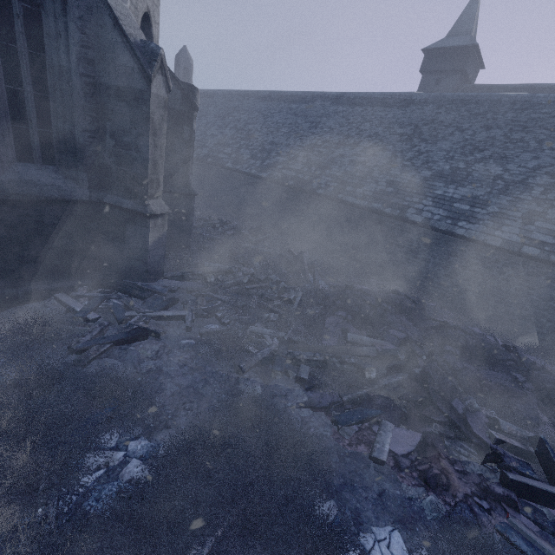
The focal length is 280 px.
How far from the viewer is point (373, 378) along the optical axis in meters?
5.38

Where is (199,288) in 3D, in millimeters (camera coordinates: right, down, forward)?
(-2204, 308, 7879)

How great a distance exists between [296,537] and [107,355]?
420 cm

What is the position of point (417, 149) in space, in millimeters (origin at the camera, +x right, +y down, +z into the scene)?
(6711, -6129, 13297)

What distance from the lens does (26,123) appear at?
5344 mm

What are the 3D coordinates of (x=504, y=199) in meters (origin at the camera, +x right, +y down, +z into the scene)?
(8.36, -2.86, 10.23)

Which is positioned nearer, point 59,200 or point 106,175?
point 59,200

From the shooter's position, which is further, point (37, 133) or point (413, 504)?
point (37, 133)

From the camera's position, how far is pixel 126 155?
19.5 ft

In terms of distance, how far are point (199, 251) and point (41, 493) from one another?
870 centimetres

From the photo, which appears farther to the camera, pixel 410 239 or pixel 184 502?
pixel 410 239

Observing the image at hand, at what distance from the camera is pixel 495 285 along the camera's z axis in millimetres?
9680

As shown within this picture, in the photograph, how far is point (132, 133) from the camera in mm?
5727

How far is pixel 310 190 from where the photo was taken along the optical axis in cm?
1415

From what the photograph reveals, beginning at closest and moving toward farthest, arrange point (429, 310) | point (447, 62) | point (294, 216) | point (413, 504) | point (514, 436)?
point (413, 504), point (514, 436), point (429, 310), point (294, 216), point (447, 62)

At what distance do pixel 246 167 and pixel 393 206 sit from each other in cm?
974

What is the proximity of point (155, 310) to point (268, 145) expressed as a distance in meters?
15.4

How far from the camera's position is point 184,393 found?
4.70 meters

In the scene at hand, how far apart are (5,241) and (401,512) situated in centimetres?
805

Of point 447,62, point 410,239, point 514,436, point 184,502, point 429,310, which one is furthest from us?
point 447,62

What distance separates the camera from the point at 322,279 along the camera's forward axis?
11.0 meters

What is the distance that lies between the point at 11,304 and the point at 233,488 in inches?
232

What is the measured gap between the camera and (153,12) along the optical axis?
6.71 m
